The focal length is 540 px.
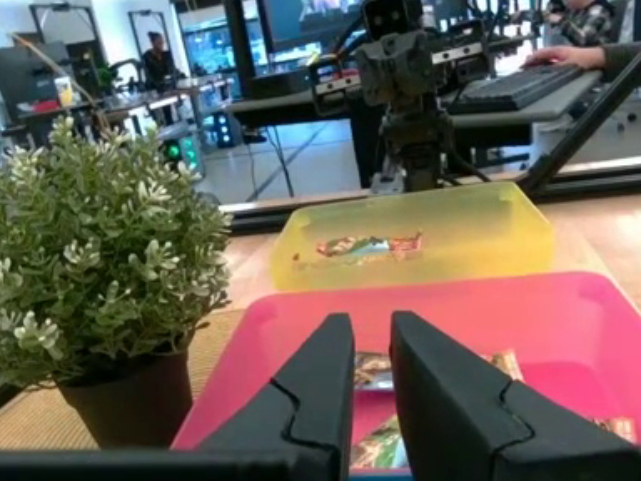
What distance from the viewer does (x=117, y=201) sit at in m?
0.314

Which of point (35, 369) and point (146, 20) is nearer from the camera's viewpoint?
point (35, 369)

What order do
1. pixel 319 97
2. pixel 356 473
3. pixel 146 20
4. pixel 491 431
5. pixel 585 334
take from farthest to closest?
pixel 146 20, pixel 319 97, pixel 585 334, pixel 356 473, pixel 491 431

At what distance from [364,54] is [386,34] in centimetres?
6.3

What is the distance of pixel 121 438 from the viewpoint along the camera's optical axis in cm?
35.5

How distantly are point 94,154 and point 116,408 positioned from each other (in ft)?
0.520

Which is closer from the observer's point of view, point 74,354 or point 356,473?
point 356,473

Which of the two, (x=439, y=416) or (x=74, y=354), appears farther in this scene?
(x=74, y=354)

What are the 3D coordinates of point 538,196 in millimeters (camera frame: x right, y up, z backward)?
(290, 59, -721)

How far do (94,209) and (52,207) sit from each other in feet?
0.073

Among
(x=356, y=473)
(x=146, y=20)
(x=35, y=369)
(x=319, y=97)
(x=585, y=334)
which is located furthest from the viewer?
(x=146, y=20)

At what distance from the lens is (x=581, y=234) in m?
0.602

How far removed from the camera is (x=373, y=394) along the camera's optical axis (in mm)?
392

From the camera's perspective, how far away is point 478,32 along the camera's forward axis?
1.761ft

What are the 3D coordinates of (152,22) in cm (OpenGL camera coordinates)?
(-155.3, 201.7, -495.4)

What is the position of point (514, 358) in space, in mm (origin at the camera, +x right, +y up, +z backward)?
(142, -86, -395)

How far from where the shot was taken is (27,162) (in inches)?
11.98

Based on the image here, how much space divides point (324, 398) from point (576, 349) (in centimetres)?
37.0

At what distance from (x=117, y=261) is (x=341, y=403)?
0.888ft

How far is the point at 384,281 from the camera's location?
492 mm

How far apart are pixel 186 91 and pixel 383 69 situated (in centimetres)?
447.7

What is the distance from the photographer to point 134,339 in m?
0.317

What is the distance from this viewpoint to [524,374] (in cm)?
38.5
